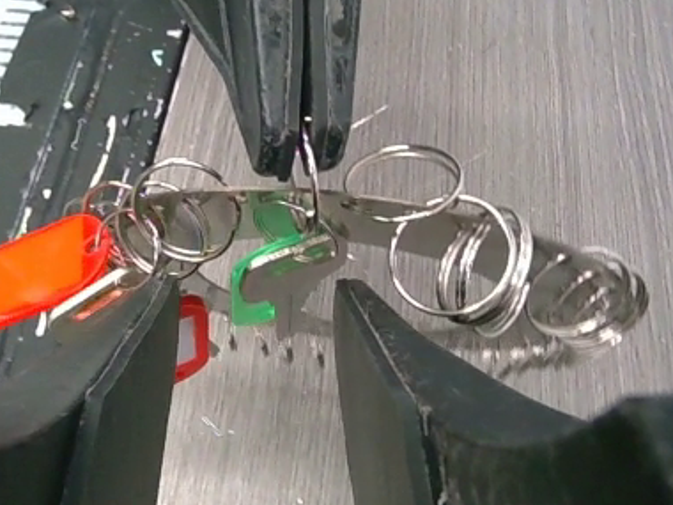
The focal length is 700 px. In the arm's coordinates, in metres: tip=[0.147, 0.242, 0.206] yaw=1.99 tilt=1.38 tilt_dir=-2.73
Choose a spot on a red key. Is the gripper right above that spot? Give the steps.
Red key: at (29, 279)
Going straight down, the gripper lands at: (259, 455)
Error right in the image ≈ -0.048 m
Error up in the image ≈ 0.003 m
Image right, in the arm's axes = (cos(yaw), sin(yaw)) = (cos(1.99), sin(1.99)) = (-0.407, 0.913)
Image up, in the arm's axes = (-sin(yaw), cos(yaw)) = (-0.913, -0.407)
Move = error right × image right + error up × image up = -0.048 × (-0.407, 0.913) + 0.003 × (-0.913, -0.407) = (0.017, -0.045) m
Target = tip + move = (0.147, 0.242) + (0.017, -0.045) = (0.164, 0.197) m
Length of the move = √(0.017² + (-0.045)²) = 0.048 m
Lined up (within 0.02 m)? 0.048 ≥ 0.02, so no
